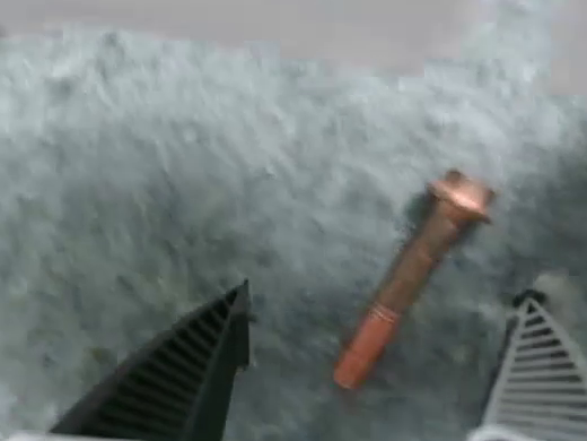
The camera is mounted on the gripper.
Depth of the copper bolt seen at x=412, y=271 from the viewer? Approximately 15.0 centimetres.
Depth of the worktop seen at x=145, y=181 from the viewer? Approximately 16.7 centimetres.
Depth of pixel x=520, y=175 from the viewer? Approximately 14.3 centimetres.
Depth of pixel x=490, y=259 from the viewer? Approximately 14.7 centimetres.
